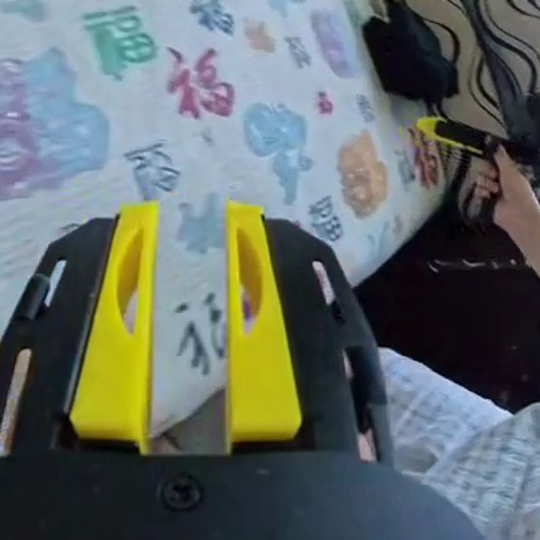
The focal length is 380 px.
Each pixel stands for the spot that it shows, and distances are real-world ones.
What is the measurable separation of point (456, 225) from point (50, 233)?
4.294 ft

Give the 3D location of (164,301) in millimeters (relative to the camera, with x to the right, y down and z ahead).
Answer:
(-146, 47, 518)

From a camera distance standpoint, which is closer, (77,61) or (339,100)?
(77,61)

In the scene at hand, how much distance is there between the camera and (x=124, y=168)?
470 mm

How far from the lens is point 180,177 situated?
1.740ft

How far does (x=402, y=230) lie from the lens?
1.019 m

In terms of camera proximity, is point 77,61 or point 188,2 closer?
point 77,61

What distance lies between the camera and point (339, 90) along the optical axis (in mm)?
825

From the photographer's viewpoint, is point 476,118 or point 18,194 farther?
point 476,118

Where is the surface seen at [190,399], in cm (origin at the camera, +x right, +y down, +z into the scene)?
(-11.4, 20.0, 55.6)

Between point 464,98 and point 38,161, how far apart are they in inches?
50.55

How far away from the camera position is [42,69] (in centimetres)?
38.2

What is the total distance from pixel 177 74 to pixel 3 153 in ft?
0.979

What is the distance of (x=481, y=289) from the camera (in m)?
1.021

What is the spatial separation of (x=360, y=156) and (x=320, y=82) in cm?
20.3

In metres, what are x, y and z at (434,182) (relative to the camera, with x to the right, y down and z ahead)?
(0.567, -0.273, 1.216)

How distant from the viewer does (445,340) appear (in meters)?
1.073

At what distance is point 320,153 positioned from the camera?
763 mm

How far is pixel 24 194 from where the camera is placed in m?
0.381

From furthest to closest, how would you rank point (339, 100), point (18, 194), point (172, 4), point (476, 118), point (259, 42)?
point (476, 118) → point (339, 100) → point (259, 42) → point (172, 4) → point (18, 194)

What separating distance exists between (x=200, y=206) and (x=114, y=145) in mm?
159

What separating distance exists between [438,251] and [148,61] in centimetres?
102.7

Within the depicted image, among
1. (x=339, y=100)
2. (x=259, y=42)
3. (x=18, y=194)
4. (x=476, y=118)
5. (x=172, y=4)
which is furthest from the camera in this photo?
(x=476, y=118)
